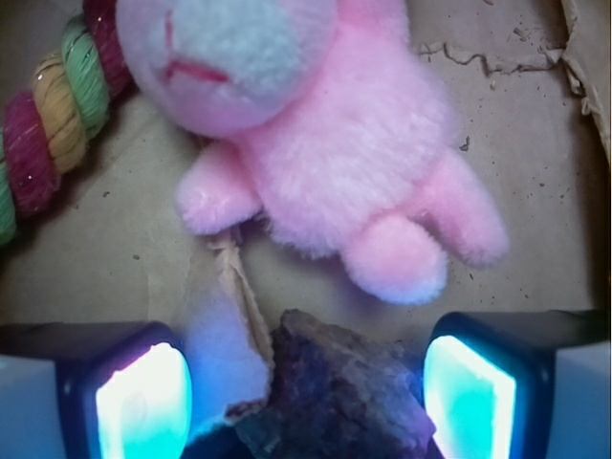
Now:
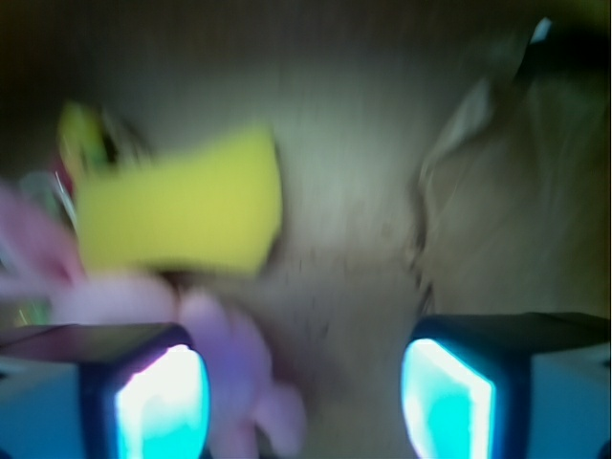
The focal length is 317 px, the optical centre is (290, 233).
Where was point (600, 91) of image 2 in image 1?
out of view
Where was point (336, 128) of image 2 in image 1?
out of view
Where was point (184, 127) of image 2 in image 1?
out of view
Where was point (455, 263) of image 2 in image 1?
out of view
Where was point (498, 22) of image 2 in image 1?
out of view
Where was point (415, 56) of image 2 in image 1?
out of view
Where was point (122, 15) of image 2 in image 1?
out of view
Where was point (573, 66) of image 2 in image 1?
out of view
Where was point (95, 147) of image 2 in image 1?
out of view
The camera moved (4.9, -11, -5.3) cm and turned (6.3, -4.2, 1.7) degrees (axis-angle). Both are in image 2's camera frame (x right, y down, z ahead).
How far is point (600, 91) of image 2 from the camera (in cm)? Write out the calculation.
Match in image 1: out of view, so can't triangulate
Depth ≈ 8.9 cm
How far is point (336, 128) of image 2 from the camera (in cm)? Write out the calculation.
Match in image 1: out of view, so can't triangulate
Depth ≈ 11.4 cm
